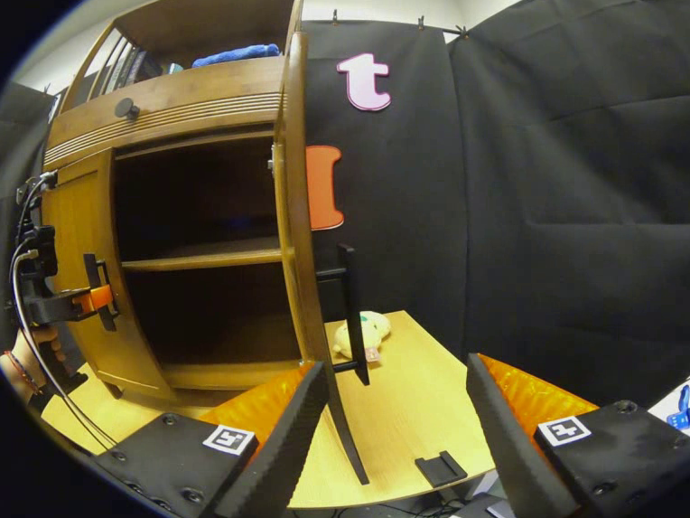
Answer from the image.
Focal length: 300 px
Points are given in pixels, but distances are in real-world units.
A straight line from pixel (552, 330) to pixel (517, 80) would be 104 cm long.
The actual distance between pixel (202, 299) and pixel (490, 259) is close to 110 cm.
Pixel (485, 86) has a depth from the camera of 90 cm.
